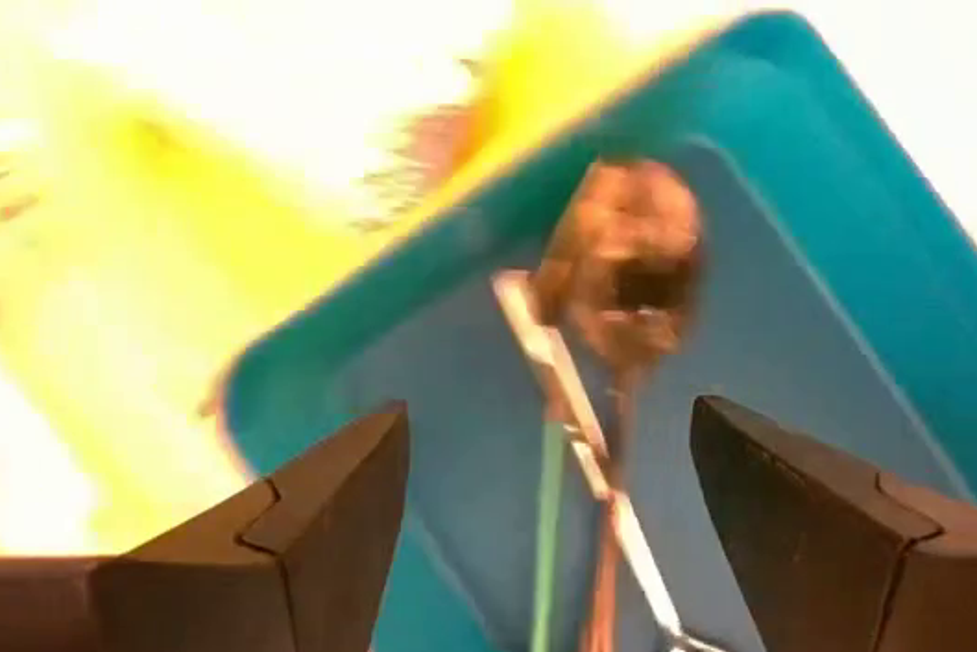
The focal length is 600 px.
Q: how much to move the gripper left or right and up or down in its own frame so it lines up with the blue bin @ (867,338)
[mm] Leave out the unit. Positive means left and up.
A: (-115, -21)
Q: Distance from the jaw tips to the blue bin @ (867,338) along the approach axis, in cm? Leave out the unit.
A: 9.8
